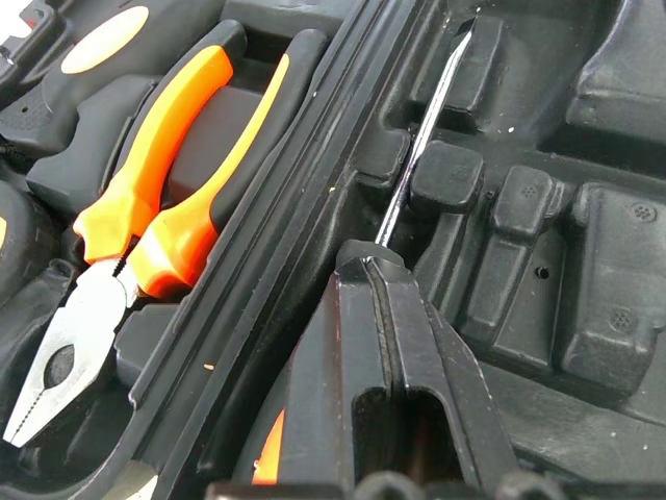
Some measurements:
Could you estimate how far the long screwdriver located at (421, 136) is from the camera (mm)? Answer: 123 millimetres
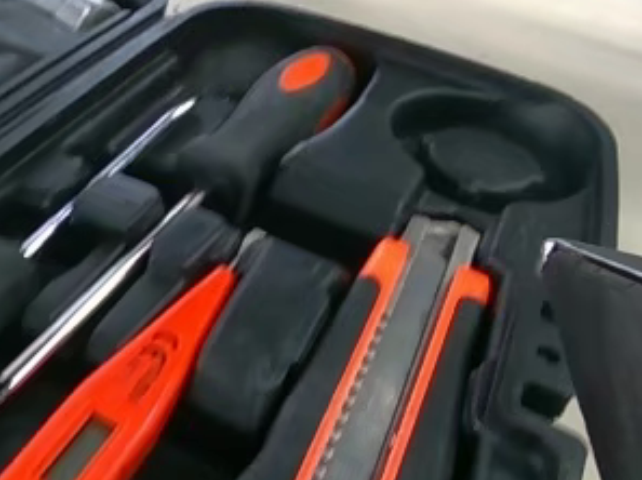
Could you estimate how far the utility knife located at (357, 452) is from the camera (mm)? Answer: 161 millimetres
